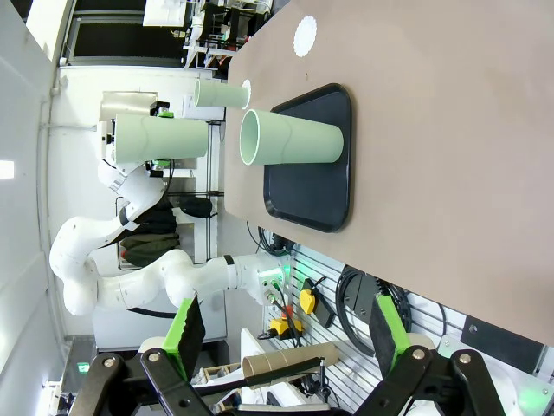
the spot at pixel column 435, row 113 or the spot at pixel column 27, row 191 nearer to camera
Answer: The spot at pixel column 435, row 113.
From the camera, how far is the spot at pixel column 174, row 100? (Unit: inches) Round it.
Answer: Roughly 160 in.
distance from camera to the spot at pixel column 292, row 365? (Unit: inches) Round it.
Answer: Roughly 28 in.
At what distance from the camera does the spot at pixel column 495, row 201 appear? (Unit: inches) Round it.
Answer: Roughly 11 in.
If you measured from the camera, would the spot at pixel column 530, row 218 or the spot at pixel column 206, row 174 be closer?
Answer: The spot at pixel column 530, row 218.
